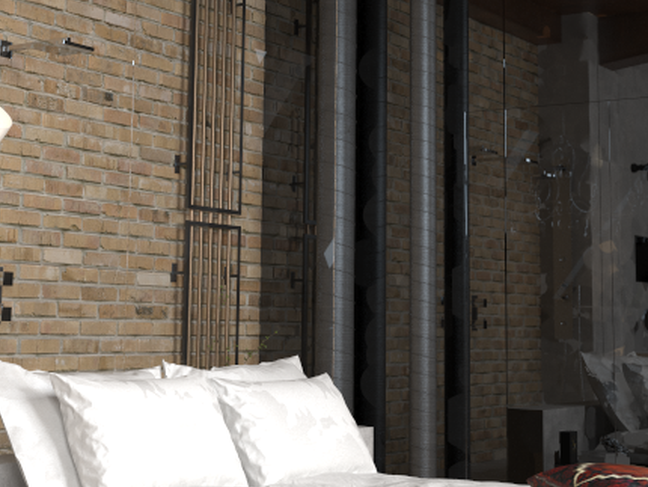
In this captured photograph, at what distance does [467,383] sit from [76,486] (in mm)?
3078

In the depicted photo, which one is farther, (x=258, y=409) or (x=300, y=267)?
(x=300, y=267)

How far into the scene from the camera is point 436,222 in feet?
21.8

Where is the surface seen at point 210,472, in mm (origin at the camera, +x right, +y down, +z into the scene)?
(-357, 712, 4242)

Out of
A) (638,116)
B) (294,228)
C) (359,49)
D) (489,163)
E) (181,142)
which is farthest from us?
(359,49)

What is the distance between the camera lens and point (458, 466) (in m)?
6.68

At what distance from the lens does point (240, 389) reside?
465 centimetres

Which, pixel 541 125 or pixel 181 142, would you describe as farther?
pixel 541 125

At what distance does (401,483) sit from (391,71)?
9.73 feet

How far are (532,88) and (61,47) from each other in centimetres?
276

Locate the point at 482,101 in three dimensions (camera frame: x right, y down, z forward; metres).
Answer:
(0.79, -0.71, 6.71)

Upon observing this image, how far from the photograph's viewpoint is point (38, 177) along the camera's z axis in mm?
4504

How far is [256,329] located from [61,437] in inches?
65.0

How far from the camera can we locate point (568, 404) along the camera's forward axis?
6393 mm

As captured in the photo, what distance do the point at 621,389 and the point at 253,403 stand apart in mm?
2269

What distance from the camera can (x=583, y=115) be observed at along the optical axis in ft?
21.0

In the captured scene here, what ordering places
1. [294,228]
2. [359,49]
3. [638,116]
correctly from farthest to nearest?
1. [359,49]
2. [638,116]
3. [294,228]

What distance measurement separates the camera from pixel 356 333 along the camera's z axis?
7.04 metres

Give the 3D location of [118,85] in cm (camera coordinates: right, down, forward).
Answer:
(-76, -58, 485)

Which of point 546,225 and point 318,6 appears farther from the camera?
point 546,225

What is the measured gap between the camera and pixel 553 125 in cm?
649

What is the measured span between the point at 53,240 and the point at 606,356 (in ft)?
9.42

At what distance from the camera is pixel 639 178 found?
626 cm
